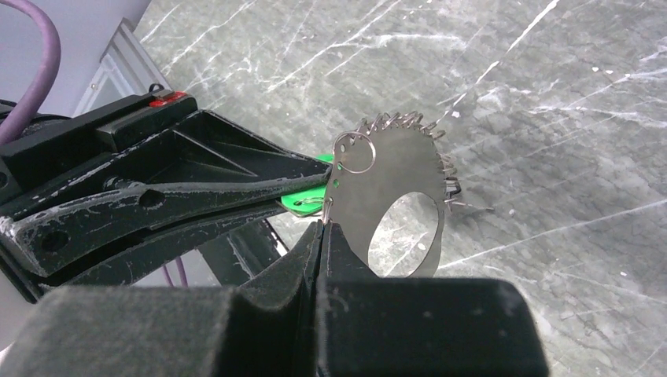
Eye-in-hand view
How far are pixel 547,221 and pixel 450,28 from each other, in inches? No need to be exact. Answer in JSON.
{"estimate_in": 8}

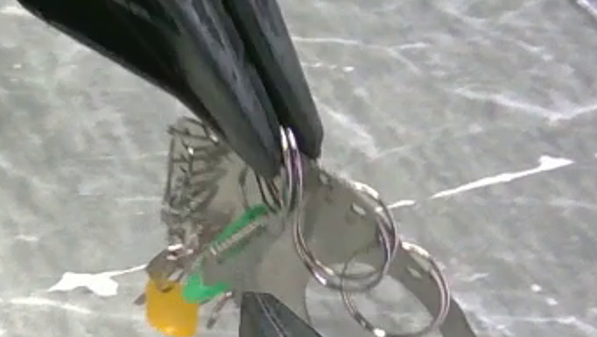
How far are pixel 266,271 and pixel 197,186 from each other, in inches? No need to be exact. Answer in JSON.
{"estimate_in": 1}

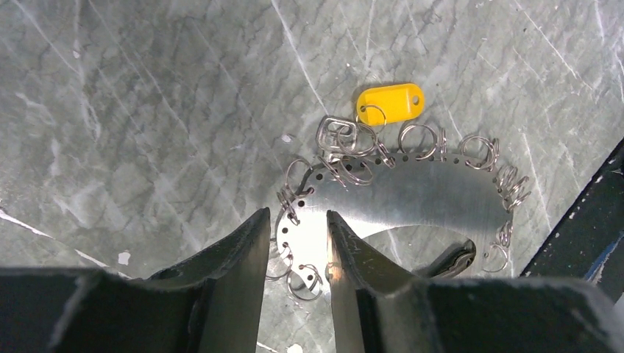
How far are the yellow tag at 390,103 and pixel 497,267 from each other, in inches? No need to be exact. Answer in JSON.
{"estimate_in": 6}

